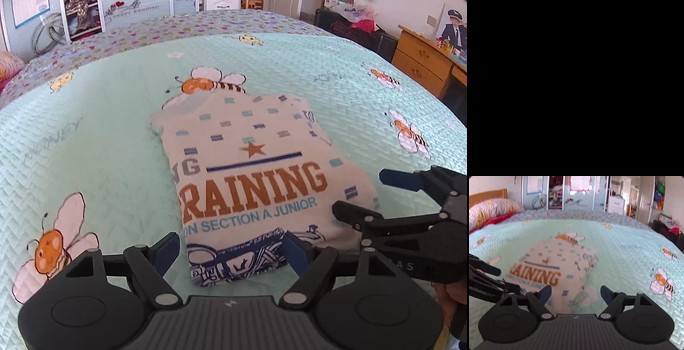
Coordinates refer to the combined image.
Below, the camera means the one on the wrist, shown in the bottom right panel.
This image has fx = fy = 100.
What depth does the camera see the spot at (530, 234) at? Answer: 1.4 feet
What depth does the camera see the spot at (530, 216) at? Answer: 2.8 feet
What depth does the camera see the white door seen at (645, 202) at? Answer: 6.1 feet
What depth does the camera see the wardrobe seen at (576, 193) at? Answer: 5.9 feet
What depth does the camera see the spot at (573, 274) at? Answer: 0.6 feet
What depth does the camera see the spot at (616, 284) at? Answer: 0.7 feet
